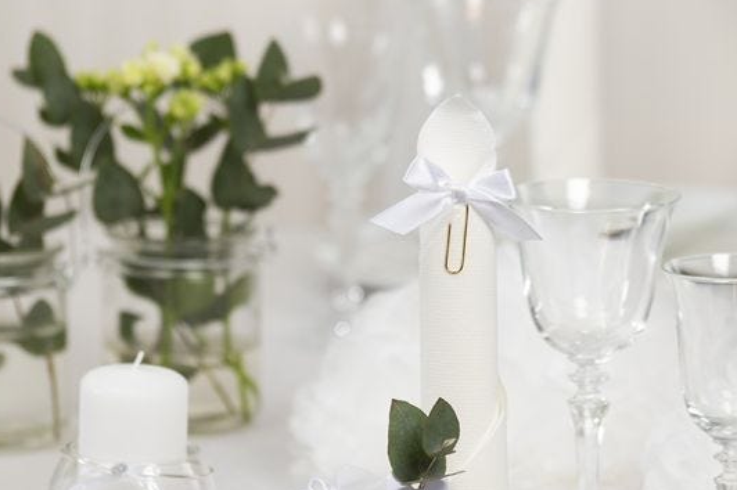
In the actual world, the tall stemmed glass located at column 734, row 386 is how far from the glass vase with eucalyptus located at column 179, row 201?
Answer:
530 mm
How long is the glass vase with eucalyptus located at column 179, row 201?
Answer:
229 mm
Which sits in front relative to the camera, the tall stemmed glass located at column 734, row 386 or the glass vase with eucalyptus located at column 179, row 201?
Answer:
the tall stemmed glass
